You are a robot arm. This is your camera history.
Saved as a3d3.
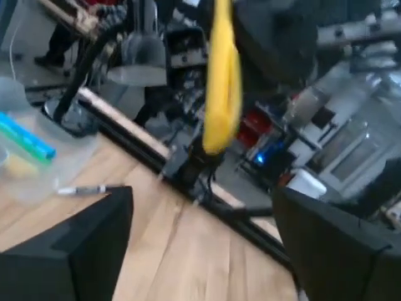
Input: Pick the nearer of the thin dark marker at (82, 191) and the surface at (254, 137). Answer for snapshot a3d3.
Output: the thin dark marker at (82, 191)
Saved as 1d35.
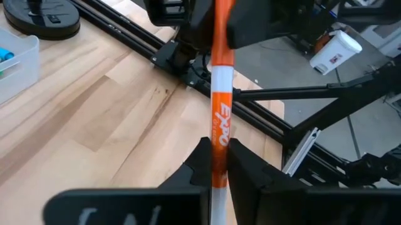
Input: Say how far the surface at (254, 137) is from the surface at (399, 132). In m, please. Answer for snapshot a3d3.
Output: 2.093 m
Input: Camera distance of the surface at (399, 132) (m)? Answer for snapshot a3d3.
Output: 4.175 m
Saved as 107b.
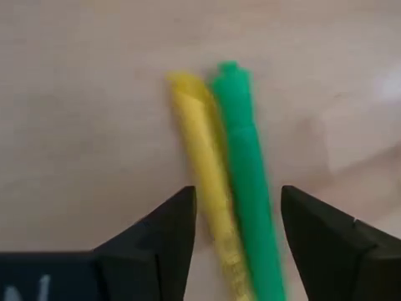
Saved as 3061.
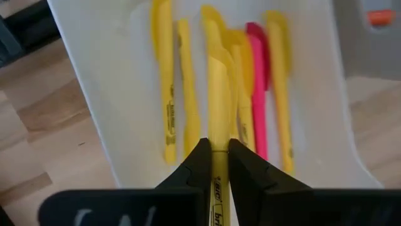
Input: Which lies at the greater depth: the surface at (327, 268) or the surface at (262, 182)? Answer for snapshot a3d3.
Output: the surface at (262, 182)
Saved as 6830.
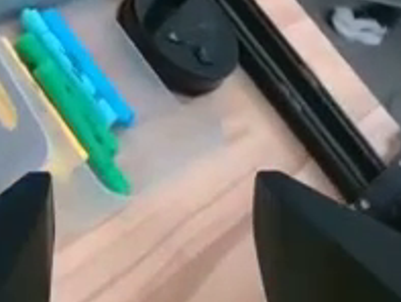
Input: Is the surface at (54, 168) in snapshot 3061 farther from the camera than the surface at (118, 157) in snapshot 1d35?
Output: no
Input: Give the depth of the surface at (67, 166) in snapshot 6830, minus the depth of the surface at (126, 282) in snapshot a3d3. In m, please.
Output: 0.124 m
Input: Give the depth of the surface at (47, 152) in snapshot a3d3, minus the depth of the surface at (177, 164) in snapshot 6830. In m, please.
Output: -0.137 m
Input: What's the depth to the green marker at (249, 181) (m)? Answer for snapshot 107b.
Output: 0.125 m
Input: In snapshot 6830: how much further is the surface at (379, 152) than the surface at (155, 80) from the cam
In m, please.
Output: 0.161 m
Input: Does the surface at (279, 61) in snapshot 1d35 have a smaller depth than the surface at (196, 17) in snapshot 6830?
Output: no
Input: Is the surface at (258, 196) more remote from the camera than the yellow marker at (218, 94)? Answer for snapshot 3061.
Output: no
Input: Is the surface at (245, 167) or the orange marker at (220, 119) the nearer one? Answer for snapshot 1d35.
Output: the surface at (245, 167)
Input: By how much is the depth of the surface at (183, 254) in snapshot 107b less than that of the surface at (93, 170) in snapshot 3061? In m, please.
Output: 0.101 m
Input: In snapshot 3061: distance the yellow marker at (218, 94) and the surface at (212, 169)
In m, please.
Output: 0.041 m
